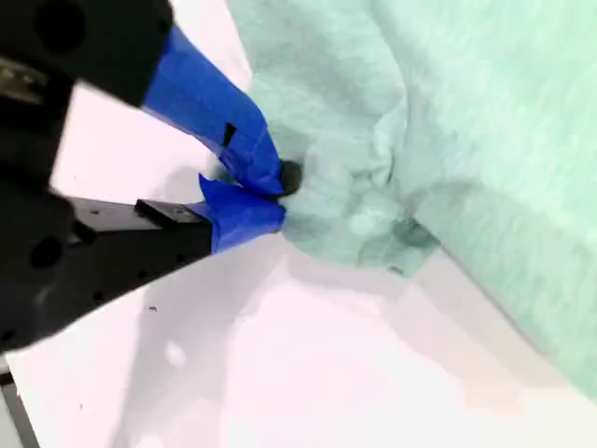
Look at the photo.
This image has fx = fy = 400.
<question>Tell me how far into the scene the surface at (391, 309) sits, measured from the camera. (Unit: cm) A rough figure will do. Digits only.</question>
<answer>12</answer>
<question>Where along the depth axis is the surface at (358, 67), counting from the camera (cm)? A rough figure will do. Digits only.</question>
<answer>11</answer>
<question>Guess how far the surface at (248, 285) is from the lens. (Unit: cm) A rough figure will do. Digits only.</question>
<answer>15</answer>
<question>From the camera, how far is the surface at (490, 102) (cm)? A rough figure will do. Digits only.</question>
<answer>9</answer>
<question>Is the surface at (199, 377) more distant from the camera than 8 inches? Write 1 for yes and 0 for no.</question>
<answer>0</answer>
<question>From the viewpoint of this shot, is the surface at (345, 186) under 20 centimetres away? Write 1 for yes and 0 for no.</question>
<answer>1</answer>
